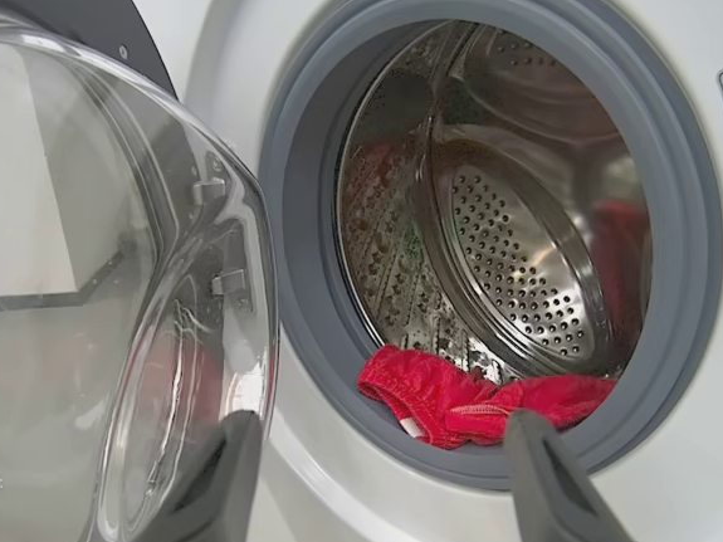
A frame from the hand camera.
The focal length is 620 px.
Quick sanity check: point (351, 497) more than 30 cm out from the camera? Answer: yes
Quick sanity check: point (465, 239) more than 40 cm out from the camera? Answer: yes
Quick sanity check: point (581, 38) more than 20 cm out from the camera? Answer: yes
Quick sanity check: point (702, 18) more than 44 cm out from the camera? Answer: no
